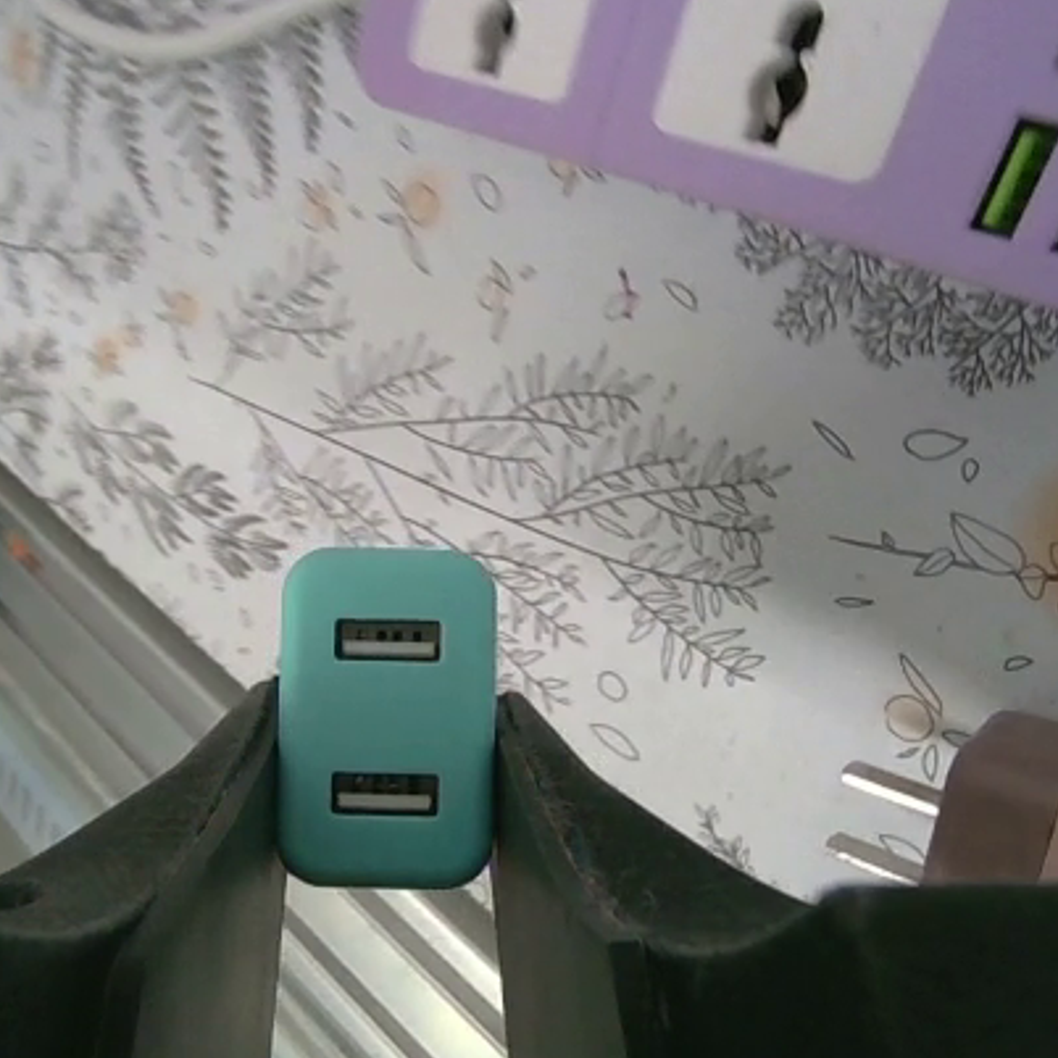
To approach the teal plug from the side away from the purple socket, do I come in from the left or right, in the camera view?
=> left
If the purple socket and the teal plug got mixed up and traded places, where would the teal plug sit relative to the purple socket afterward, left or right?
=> right
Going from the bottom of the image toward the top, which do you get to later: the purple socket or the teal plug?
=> the purple socket
